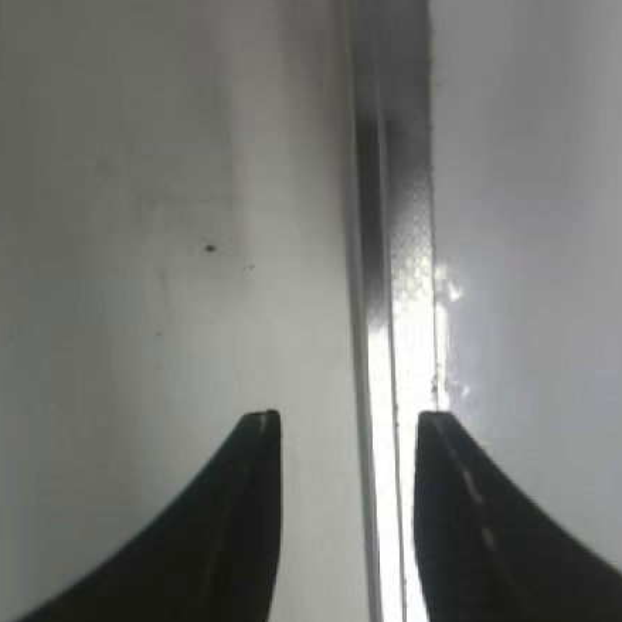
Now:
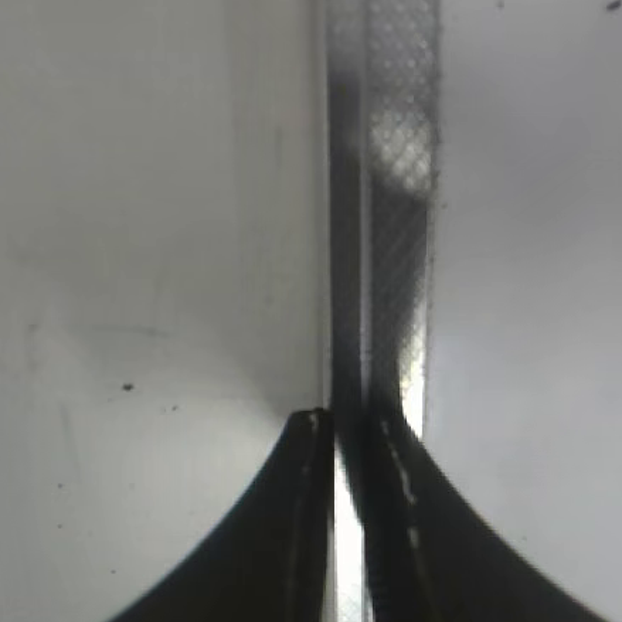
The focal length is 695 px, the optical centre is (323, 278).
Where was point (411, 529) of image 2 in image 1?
on the gripper
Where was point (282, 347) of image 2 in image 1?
[327, 213]
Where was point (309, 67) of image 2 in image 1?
out of view
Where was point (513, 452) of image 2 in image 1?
[513, 299]
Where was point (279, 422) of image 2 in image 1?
[326, 276]
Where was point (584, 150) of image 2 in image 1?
[553, 44]
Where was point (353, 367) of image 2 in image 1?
[381, 225]
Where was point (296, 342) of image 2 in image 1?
[337, 208]
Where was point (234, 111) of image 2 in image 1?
[287, 24]
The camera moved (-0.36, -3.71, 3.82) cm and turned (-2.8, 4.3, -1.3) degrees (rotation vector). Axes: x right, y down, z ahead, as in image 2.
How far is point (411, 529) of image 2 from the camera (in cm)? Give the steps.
Match in image 1: it moves with the camera, so can't triangulate
Depth by eye ≈ 8.1 cm
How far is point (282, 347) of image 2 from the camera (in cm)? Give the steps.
Match in image 1: (327, 213)
Lens distortion: small
Without the rotation = (327, 213) rotated by (2.8, -4.3, 1.3) degrees = (277, 178)
Disparity in y = 178 - 347 = -169 px
Pixels from centre = 178 - 278 = -100 px
Depth = (focal length * move down - pixels from centre * move ahead) / disparity = (695 * (-3.71) - (-100) * 3.82) / (-169) = (-2578.45 - (-382)) / (-169) = -2196.45 / (-169) = 13.0 cm
